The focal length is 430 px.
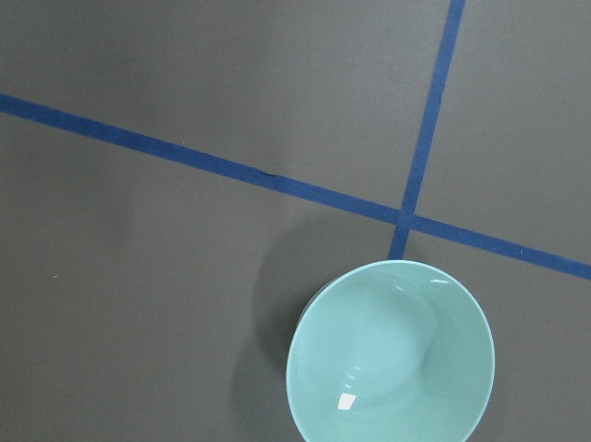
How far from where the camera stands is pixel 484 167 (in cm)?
29.1

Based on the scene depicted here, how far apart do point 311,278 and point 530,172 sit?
16.8 centimetres

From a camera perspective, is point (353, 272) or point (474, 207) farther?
point (474, 207)

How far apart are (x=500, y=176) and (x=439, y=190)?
4.5cm

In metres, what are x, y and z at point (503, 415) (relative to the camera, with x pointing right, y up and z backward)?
(0.143, -0.134, -0.296)

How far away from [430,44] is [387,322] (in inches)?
7.23

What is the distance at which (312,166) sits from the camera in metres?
0.273

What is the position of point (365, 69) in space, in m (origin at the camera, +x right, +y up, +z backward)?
(0.045, 0.097, -0.278)

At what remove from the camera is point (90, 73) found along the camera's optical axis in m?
0.253

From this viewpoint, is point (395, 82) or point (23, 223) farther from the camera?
point (395, 82)

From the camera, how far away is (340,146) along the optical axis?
27.6 cm

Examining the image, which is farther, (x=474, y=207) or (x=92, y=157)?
(x=474, y=207)

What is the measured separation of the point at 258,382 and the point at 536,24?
0.303 meters

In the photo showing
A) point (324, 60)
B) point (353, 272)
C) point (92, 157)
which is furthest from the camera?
point (324, 60)

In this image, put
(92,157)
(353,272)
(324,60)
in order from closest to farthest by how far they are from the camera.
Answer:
(353,272) → (92,157) → (324,60)

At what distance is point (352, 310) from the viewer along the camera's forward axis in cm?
27.5

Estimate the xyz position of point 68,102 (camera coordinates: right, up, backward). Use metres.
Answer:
(-0.131, 0.069, -0.251)

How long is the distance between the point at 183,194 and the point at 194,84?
6.7 centimetres

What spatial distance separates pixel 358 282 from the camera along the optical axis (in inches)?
10.59

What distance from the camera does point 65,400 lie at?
0.253m

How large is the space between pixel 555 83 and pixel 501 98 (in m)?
0.042

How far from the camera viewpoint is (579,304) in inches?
11.95

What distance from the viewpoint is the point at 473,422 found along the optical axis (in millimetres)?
246
